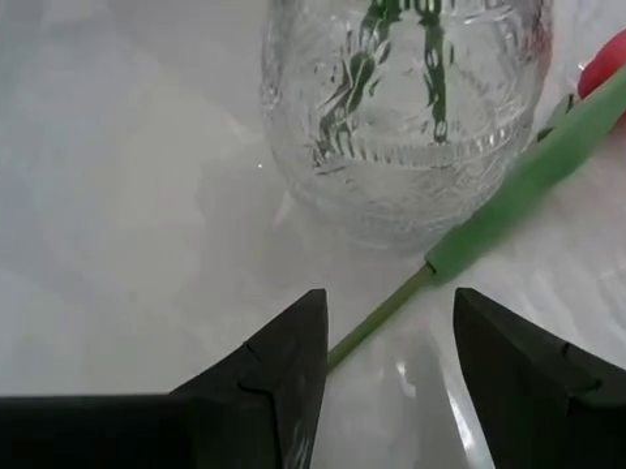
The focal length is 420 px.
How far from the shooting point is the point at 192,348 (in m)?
0.137

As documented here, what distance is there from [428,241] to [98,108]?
15.9cm

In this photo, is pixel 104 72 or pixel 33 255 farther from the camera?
pixel 104 72

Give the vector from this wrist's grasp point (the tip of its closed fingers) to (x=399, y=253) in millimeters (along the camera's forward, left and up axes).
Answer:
(40, -10, 12)

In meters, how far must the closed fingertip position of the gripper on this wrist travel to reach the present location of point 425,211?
0.029

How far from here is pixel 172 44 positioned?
220mm

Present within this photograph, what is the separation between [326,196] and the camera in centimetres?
11.8

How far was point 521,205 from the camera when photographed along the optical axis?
13.6 centimetres

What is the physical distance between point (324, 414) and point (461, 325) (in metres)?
0.052

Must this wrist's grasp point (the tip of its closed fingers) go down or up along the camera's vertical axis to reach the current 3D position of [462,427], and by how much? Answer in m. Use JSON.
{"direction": "down", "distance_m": 0.037}

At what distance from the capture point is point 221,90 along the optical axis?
200 mm

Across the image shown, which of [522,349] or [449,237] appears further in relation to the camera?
[449,237]

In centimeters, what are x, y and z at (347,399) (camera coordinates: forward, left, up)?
(12.5, -1.1, -4.9)

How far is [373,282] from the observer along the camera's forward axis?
0.472 ft

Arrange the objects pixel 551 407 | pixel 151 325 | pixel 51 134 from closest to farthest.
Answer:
pixel 551 407 → pixel 151 325 → pixel 51 134

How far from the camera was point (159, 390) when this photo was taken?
13.2 centimetres

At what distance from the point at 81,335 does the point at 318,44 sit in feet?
0.386

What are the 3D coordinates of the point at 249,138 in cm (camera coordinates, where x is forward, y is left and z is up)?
(18.3, 2.6, 4.1)

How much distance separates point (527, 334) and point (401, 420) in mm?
60

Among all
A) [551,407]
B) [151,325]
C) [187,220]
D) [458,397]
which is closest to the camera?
[551,407]

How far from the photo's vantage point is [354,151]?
0.104m

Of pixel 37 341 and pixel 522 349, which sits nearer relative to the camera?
pixel 522 349

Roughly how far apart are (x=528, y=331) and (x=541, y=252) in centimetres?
8.1

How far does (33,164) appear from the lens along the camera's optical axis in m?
0.184

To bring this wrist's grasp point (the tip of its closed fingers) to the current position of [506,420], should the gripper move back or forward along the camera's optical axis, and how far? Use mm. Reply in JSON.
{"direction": "back", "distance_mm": 33}

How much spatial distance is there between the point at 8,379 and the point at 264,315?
8.0 cm

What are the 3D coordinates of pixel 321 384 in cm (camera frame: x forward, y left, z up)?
(9.5, -0.2, -3.4)
